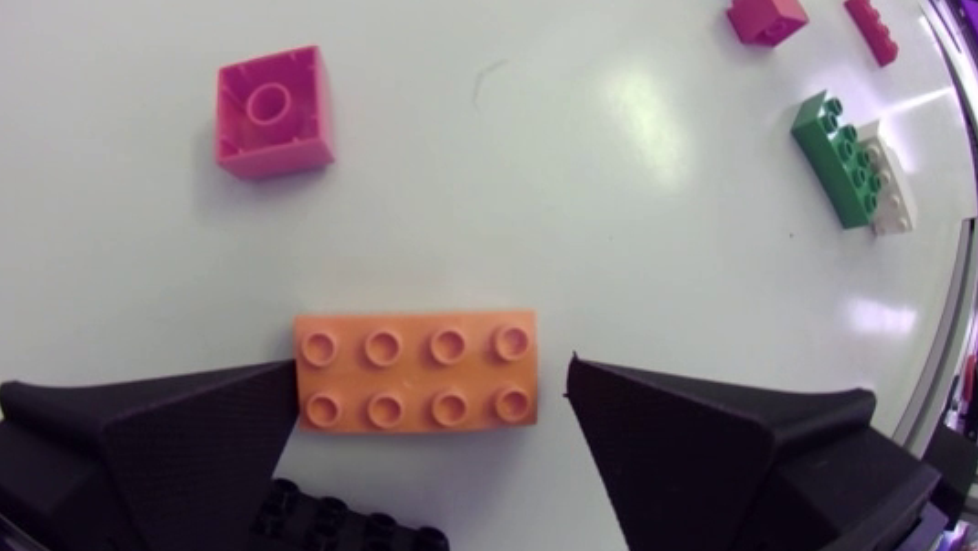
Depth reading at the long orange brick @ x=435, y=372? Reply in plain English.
10.4 cm from the camera.
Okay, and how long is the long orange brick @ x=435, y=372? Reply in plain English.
Best guess, 6.3 cm.
